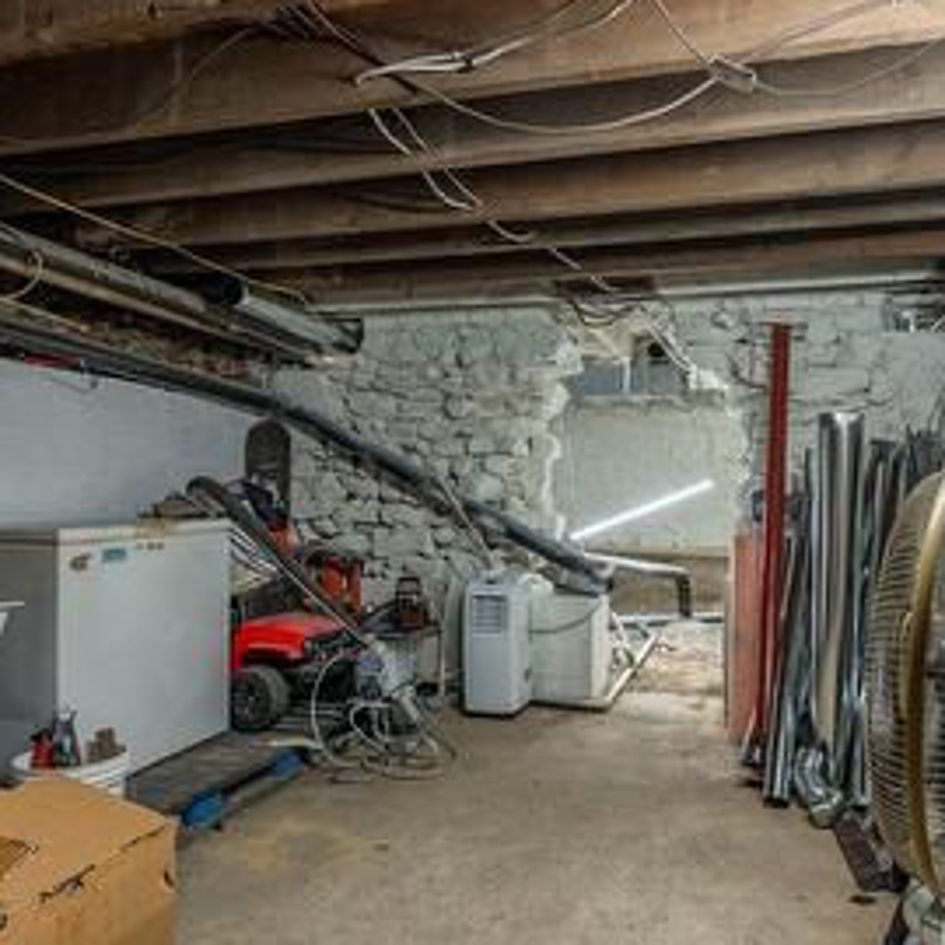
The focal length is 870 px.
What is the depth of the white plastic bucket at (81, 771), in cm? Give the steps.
Edge pixels: (11, 771), (129, 775)
Real size ~ 32.8 cm
Size in the image = sqrt((129 - 11)**2 + (775 - 771)**2) = 118 px
Depth = focal length * real size / size in the image = 870 * 32.8 / 118 = 241.8 cm
